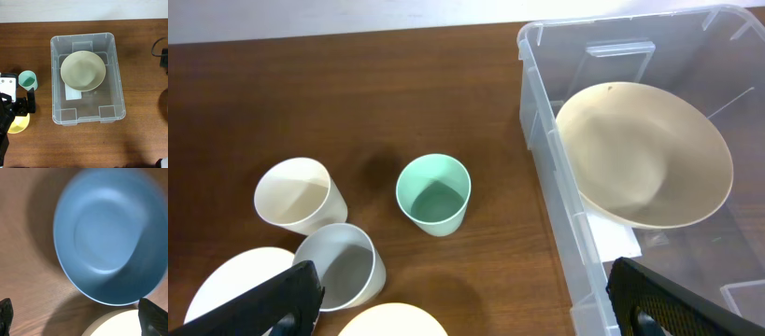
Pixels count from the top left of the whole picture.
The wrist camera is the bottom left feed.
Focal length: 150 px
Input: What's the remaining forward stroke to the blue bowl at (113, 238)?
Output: 7.4 inches
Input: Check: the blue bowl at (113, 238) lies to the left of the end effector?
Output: No
